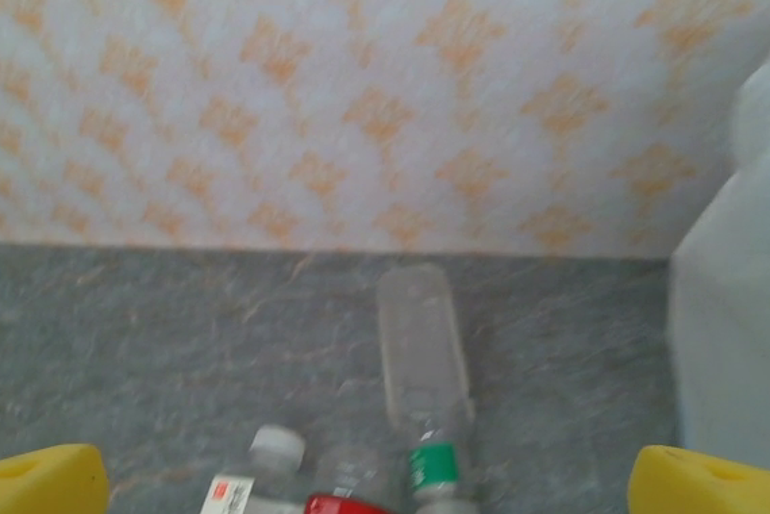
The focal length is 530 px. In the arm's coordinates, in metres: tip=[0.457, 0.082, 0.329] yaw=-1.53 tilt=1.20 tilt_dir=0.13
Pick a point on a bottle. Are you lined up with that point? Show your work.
Bottle: at (431, 410)
Where the gripper would land if lowered vertically: below the image
Error right in the image ≈ -0.010 m
Error up in the image ≈ 0.140 m
Image right, in the arm's axes = (cos(yaw), sin(yaw)) = (cos(-1.53), sin(-1.53)) = (0.041, -0.999)
Image up, in the arm's axes = (-sin(yaw), cos(yaw)) = (0.999, 0.041)
Move = error right · image right + error up · image up = -0.010 · (0.041, -0.999) + 0.140 · (0.999, 0.041) = (0.139, 0.016) m
Target = tip + move = (0.457, 0.082) + (0.139, 0.016) = (0.596, 0.098) m
Distance to move = √(0.139² + 0.016²) = 0.140 m
Lined up (within 0.02 m)? 0.140 ≥ 0.02, so no
